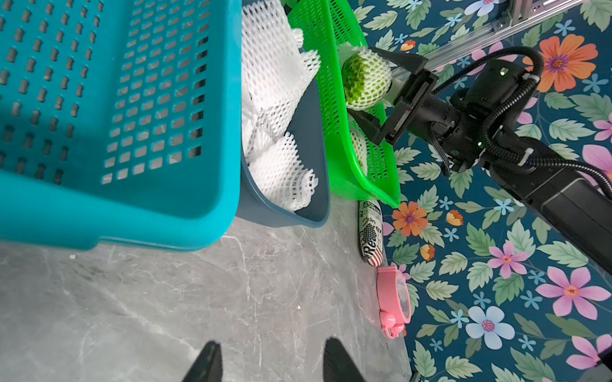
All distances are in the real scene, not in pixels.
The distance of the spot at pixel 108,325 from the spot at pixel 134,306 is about 1.8 centimeters.
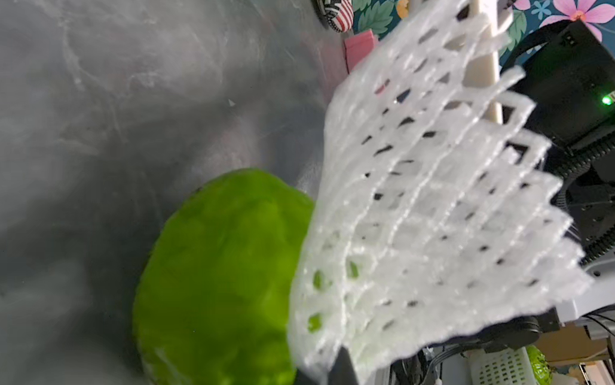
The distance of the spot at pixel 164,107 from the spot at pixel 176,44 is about 3.6 centimeters.
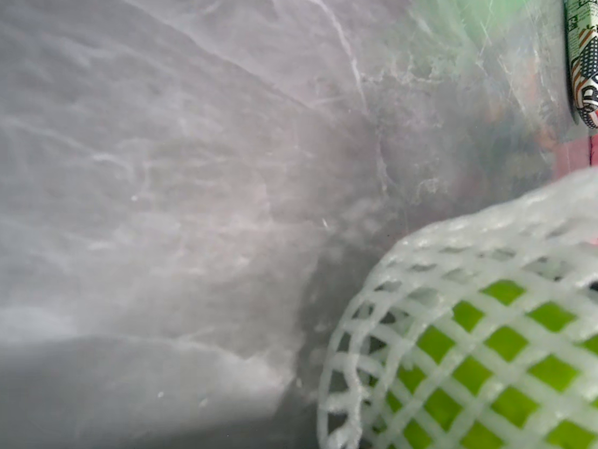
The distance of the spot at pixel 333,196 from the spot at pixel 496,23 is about 20.3 centimeters.
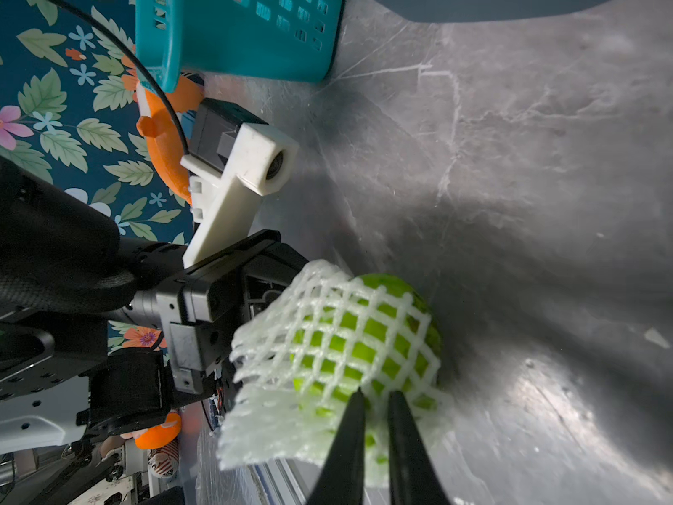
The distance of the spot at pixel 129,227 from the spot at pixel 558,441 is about 75.2 centimeters.
